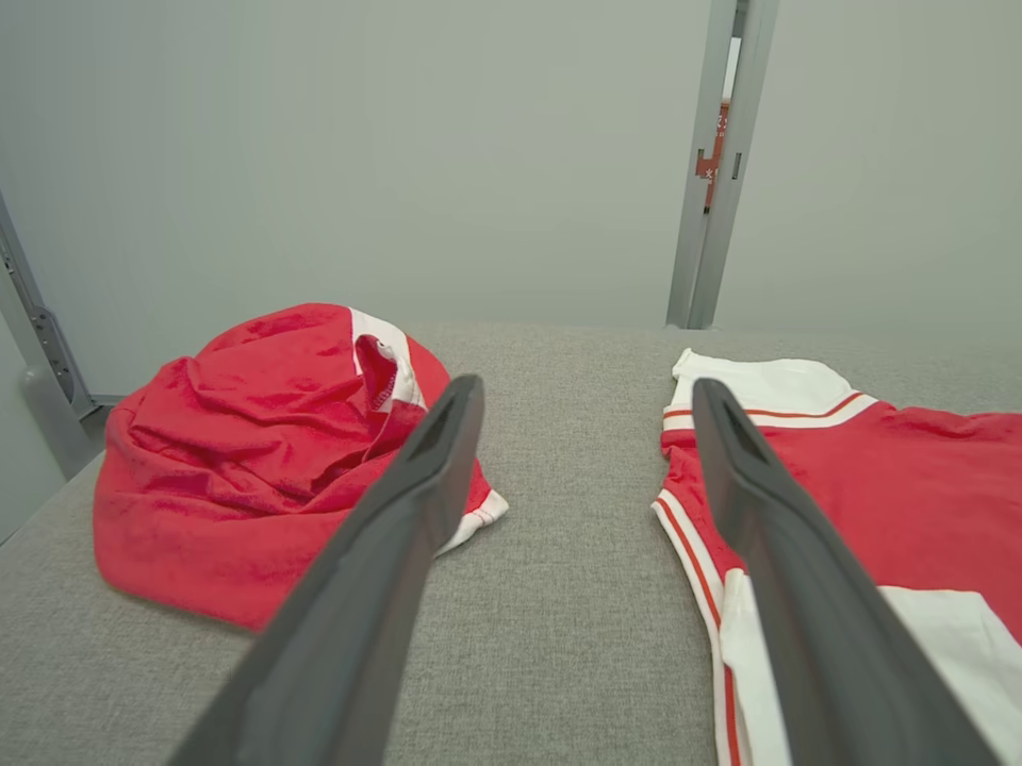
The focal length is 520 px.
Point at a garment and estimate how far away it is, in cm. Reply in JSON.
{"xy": [261, 432], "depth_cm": 28.4}
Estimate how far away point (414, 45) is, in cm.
63.4
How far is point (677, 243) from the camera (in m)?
0.77
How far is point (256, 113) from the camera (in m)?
0.66
